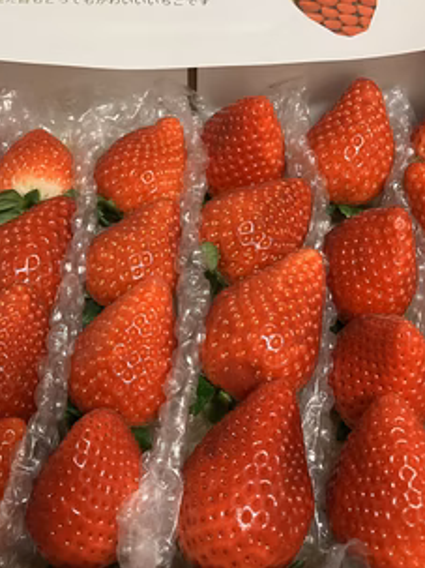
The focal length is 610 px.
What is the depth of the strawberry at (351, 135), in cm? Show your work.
Endpoints: (357, 79), (357, 206)
True span ≈ 5.6 cm
Span in the image = 206 - 79 = 127 px
Depth = focal length × true span / span in the image = 610 × 5.6 / 127 = 26.9 cm
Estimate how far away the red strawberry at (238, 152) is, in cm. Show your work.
Endpoints: (245, 97), (244, 187)
True span ≈ 4.1 cm
Span in the image = √((245 - 244)² + (187 - 97)²) = 90 px
Depth = focal length × true span / span in the image = 610 × 4.1 / 90 = 27.8 cm
